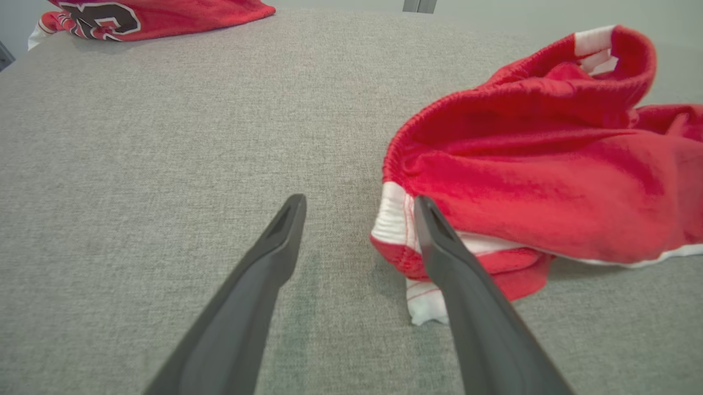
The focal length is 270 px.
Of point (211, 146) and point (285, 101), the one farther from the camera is point (285, 101).
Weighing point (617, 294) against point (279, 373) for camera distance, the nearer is point (279, 373).
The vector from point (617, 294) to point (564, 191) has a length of 7.6 cm.
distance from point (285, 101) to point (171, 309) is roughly 14.6 cm
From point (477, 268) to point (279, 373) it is 9.2 cm.
